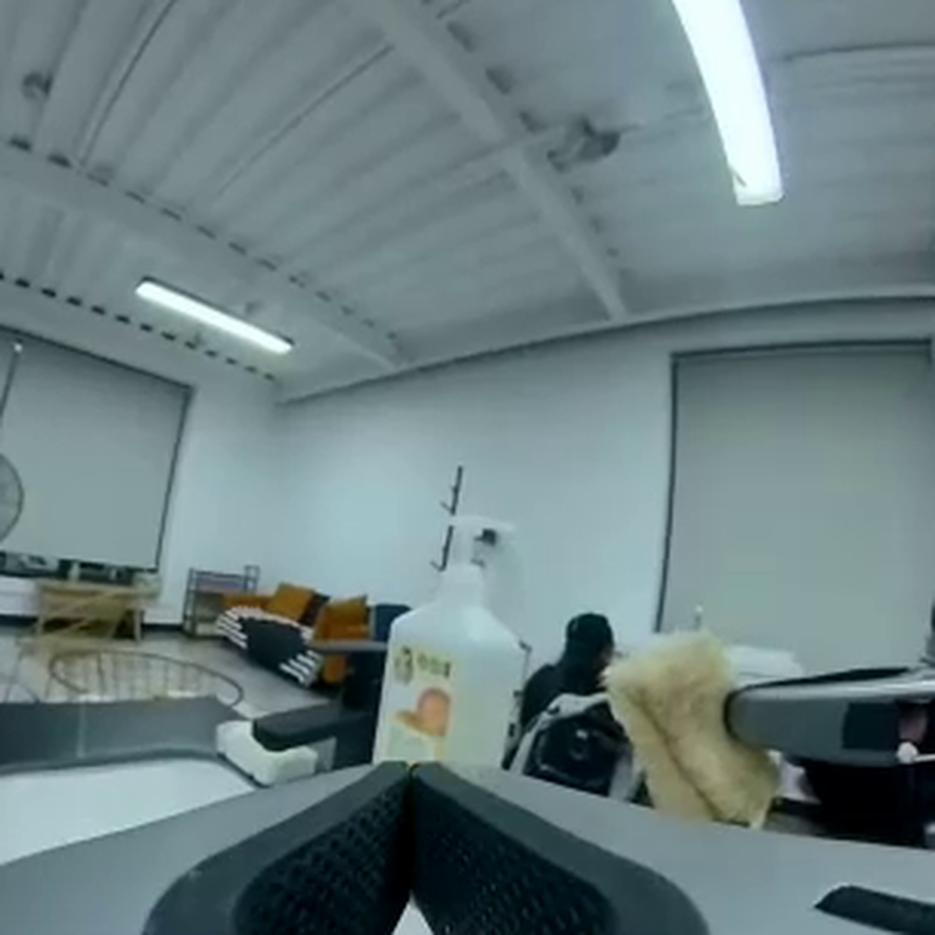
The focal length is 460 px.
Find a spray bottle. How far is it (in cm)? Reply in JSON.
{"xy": [456, 664], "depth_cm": 32.6}
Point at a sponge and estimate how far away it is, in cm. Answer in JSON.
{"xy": [667, 689], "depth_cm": 19.0}
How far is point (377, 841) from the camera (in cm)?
9.0
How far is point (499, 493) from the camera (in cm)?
327.9
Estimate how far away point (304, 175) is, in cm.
203.8
